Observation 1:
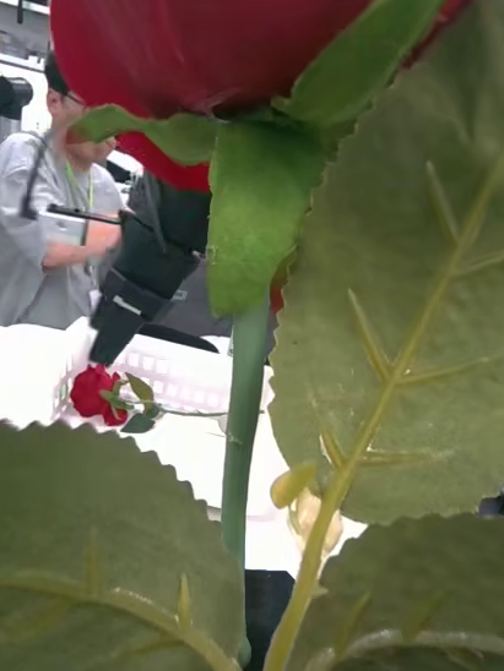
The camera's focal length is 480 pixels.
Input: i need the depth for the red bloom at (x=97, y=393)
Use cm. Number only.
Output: 73.9
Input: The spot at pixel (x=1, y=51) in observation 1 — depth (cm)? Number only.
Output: 276.7
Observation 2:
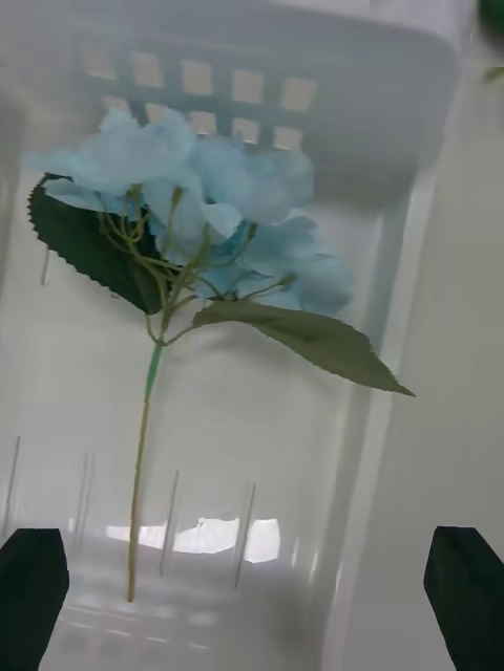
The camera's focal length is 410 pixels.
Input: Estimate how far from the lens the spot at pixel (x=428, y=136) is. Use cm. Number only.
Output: 21.3
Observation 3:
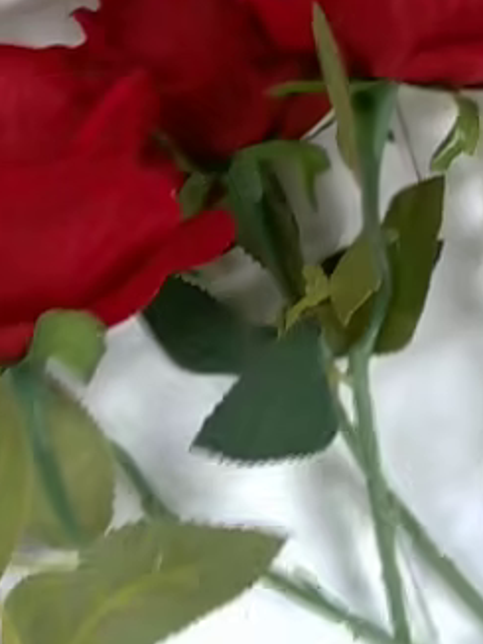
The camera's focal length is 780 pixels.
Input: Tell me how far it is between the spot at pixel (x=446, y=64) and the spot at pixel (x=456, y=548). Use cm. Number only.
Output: 18.6
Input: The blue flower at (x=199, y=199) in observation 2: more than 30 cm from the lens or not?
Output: No
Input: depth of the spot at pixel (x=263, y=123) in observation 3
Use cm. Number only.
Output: 19.2
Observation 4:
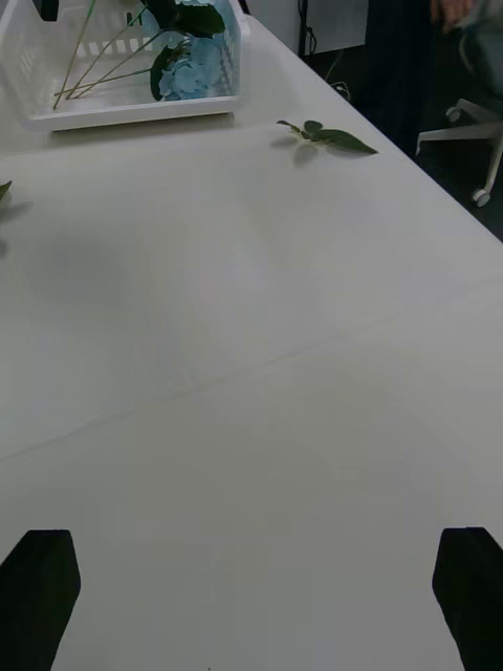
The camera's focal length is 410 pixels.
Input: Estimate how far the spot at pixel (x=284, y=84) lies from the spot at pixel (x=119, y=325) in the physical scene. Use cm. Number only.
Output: 57.6
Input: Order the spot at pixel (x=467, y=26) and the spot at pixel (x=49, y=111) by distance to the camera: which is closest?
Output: spot at pixel (x=49, y=111)
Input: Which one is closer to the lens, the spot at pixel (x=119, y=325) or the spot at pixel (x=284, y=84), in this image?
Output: spot at pixel (x=119, y=325)
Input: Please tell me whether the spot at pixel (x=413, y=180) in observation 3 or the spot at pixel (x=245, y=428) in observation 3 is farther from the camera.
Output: spot at pixel (x=413, y=180) in observation 3
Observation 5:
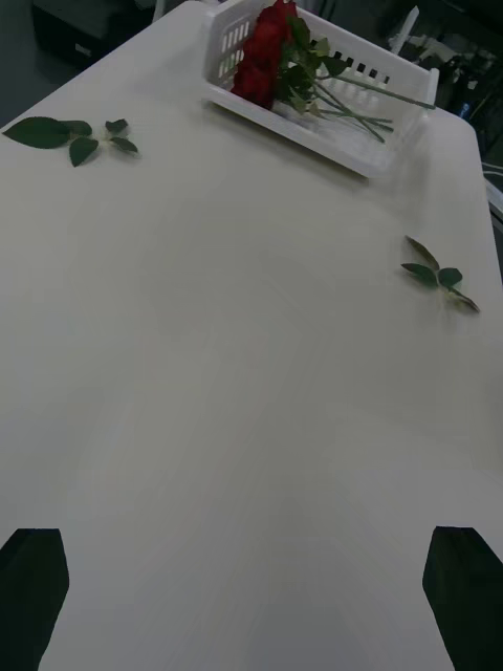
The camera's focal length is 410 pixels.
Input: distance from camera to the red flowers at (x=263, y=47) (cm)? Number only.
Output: 63.5
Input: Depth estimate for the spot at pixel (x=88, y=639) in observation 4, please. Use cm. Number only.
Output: 28.9
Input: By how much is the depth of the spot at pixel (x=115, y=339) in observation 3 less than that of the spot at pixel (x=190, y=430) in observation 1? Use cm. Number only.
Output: 53.8
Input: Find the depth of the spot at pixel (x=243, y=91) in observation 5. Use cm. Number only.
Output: 66.2
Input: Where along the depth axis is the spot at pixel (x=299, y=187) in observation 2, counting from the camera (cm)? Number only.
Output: 20.5
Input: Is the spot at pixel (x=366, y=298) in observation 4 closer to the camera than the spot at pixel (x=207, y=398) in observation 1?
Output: Yes
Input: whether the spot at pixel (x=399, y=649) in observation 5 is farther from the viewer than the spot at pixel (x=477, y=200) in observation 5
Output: No
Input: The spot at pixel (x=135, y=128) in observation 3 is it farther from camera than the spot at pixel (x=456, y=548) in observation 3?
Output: No
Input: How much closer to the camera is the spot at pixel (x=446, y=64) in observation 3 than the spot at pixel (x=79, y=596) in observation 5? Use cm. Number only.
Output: 11.3
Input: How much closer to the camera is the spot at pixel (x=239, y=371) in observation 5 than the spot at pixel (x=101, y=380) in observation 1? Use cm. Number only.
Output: 33.7
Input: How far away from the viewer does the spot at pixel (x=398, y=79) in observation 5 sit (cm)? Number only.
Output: 76.0
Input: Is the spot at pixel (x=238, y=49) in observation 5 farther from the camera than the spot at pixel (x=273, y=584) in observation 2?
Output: Yes
